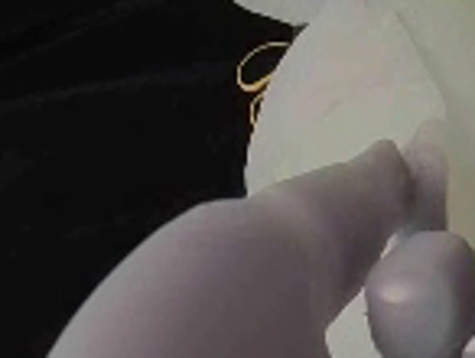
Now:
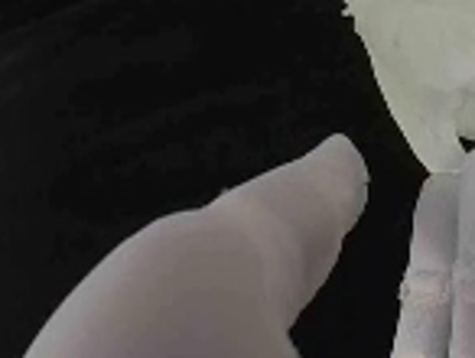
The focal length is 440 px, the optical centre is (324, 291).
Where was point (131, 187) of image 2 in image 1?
[61, 297]
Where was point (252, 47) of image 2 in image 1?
[181, 168]
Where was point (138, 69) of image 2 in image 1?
[71, 179]
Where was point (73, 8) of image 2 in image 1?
[11, 104]
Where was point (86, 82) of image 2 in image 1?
[20, 185]
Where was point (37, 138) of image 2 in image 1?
out of view
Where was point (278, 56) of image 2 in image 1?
[205, 181]
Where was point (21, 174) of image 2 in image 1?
out of view
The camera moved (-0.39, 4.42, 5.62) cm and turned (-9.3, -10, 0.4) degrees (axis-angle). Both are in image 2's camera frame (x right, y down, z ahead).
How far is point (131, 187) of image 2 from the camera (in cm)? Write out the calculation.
In image 1: (61, 297)
Lens distortion: too large to triangulate
Estimated depth ≈ 84.4 cm
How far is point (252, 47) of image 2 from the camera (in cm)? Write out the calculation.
In image 1: (181, 168)
Lens distortion: too large to triangulate
Estimated depth ≈ 85.5 cm
